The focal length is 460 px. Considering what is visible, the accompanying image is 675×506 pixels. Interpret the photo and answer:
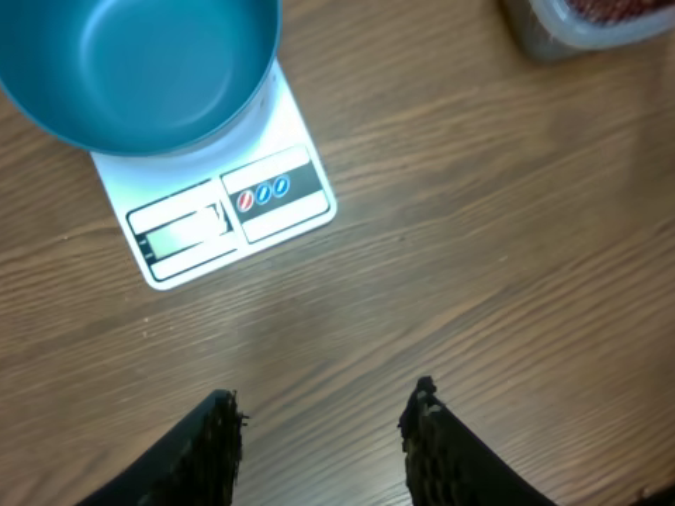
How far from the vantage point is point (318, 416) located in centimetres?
35.5

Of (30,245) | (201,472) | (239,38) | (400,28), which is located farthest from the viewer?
(400,28)

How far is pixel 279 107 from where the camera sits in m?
0.34

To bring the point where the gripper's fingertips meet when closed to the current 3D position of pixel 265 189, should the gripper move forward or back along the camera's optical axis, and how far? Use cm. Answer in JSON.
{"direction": "forward", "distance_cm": 24.4}

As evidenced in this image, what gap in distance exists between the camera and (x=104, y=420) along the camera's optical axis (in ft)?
1.11

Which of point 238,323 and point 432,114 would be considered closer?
point 238,323

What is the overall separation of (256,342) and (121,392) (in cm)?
10.8

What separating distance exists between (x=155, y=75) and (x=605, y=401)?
433 mm

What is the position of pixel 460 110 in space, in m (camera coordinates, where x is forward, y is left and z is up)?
(0.378, -0.101, 0.118)

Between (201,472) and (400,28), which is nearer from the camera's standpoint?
(201,472)

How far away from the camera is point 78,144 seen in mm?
244

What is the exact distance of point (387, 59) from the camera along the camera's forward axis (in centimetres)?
37.4

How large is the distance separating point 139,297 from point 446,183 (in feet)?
0.84

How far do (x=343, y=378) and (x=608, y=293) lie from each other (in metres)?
0.23

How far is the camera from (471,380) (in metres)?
0.37

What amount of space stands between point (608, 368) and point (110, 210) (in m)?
0.42

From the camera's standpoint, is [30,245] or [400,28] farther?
[400,28]

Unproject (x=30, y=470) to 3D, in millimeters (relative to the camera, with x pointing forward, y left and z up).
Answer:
(331, 228, -161)

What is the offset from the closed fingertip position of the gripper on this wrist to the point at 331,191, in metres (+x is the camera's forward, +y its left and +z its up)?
(0.253, 0.002, 0.080)

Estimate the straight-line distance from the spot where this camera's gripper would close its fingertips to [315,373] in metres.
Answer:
0.27

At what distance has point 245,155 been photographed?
1.103 feet

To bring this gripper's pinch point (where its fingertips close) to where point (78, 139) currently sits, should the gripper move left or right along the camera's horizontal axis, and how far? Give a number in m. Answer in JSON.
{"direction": "left", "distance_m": 0.144}

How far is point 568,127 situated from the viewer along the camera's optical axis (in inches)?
15.26

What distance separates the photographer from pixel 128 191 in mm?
325

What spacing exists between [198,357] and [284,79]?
221mm

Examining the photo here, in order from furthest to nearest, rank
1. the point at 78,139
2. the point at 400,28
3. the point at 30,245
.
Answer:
the point at 400,28
the point at 30,245
the point at 78,139

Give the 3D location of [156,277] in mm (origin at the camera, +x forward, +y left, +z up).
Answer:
(332, 132, -18)
